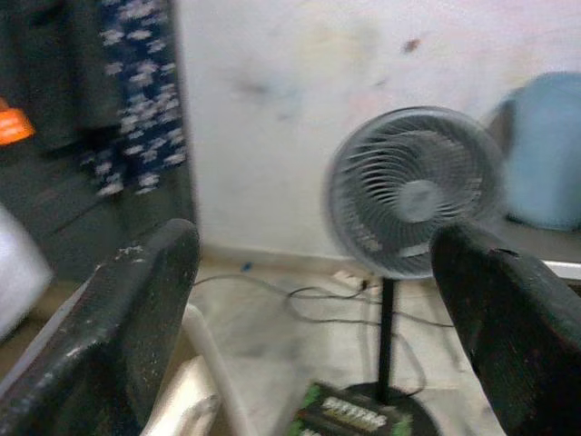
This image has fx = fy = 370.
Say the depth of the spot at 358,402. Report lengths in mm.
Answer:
~801 millimeters.
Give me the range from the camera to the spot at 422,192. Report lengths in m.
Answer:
~0.530 meters.
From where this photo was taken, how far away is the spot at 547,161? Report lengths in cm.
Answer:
~104.4 centimeters.
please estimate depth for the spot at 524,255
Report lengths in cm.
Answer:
~7.4 centimeters.
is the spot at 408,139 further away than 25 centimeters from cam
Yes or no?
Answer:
Yes.
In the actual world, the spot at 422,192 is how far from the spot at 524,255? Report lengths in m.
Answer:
~0.479 meters.
